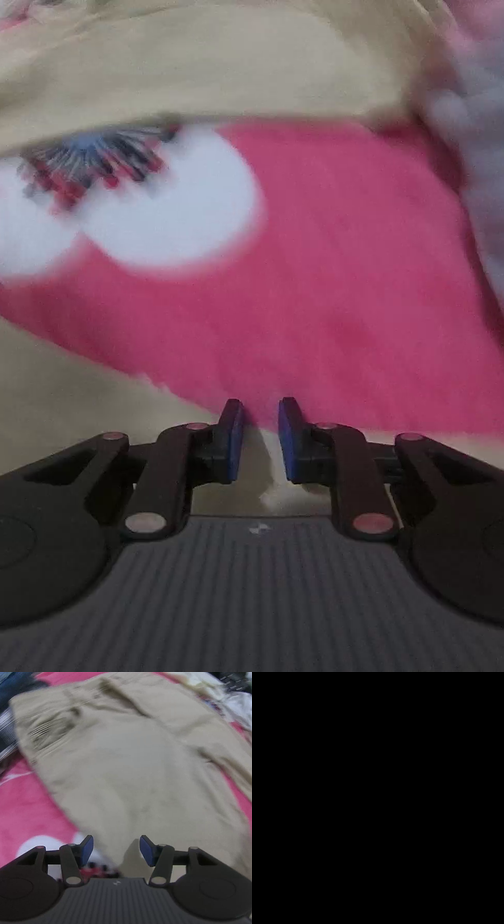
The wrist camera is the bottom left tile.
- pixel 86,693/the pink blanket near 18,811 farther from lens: pixel 86,693
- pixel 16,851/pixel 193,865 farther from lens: pixel 16,851
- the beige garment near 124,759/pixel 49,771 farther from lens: the beige garment near 124,759
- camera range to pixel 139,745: 0.218 m
